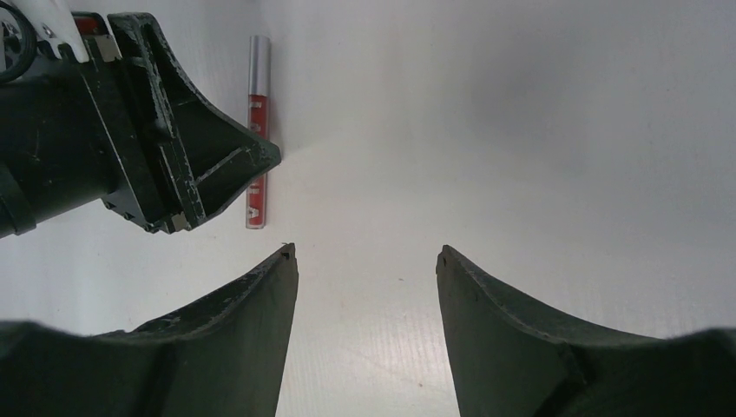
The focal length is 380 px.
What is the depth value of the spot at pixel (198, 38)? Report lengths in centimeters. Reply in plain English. 29.3cm, roughly.
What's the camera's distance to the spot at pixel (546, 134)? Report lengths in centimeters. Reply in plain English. Roughly 18.1cm.
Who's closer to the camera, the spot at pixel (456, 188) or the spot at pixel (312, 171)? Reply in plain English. Closer: the spot at pixel (456, 188)
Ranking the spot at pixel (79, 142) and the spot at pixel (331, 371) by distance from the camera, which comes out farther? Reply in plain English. Farther: the spot at pixel (331, 371)
